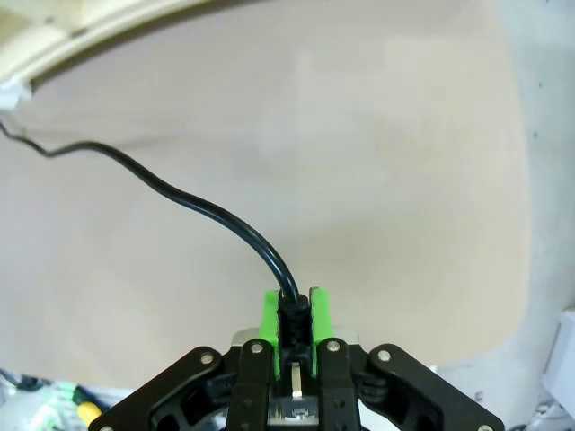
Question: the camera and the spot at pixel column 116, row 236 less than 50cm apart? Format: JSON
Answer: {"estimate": true}

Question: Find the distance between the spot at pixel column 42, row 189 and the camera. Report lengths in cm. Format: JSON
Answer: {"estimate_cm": 31.8}

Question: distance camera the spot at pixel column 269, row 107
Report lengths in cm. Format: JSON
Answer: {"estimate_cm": 29.0}

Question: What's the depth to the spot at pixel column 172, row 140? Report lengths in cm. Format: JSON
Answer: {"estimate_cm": 30.0}

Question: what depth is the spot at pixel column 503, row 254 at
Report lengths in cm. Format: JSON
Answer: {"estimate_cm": 30.3}

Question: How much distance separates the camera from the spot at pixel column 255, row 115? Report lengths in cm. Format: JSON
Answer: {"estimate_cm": 29.3}

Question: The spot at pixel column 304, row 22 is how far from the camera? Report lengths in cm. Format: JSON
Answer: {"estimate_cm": 27.2}

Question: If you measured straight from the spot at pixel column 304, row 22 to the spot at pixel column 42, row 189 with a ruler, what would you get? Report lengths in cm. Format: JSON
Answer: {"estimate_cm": 35.5}

